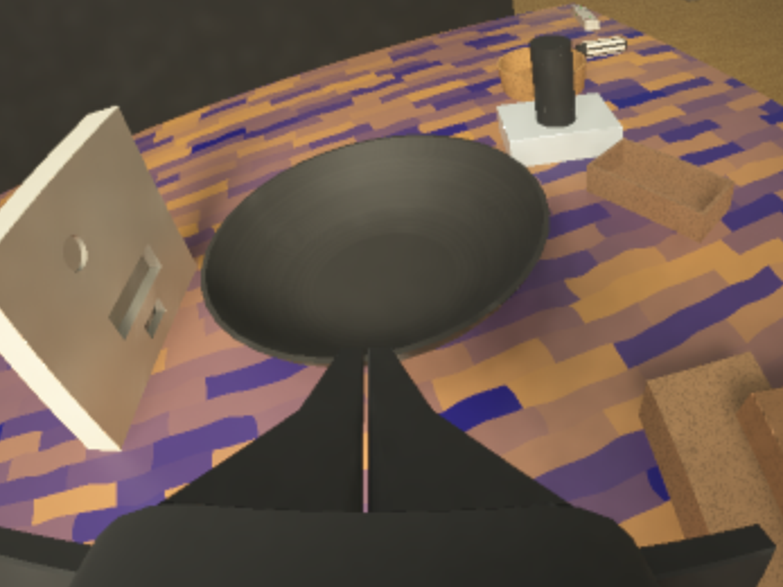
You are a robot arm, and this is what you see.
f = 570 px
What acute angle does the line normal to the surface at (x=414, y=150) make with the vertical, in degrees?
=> 57 degrees
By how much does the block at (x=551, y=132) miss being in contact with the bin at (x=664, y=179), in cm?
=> 1.1 cm
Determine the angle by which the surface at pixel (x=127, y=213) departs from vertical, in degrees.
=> 0 degrees
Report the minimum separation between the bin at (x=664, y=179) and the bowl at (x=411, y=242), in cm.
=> 5.6 cm
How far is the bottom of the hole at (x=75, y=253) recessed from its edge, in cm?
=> 0.4 cm
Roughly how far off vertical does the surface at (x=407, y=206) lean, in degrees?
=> 57 degrees
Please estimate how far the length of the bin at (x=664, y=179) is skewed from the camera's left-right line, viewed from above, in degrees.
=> 52 degrees
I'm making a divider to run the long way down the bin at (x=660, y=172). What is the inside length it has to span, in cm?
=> 7.7 cm
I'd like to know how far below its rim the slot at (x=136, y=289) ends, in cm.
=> 0.9 cm
